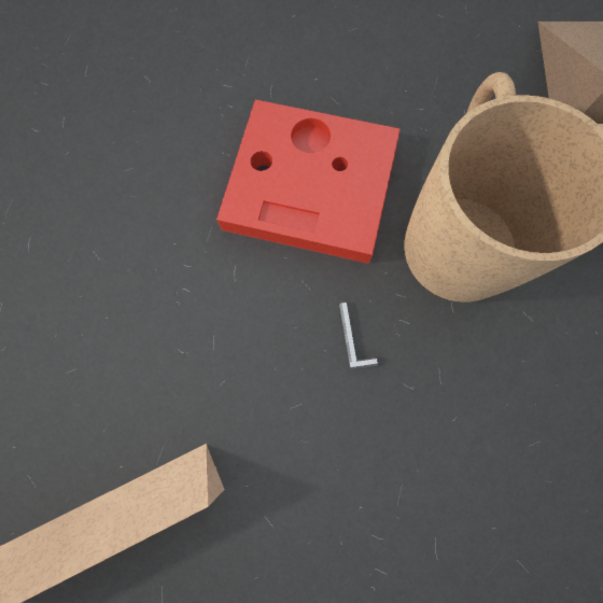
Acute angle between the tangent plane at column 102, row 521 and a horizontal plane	55 degrees
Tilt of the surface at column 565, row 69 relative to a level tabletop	90 degrees
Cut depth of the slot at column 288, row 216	0.003 m
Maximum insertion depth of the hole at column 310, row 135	0.009 m
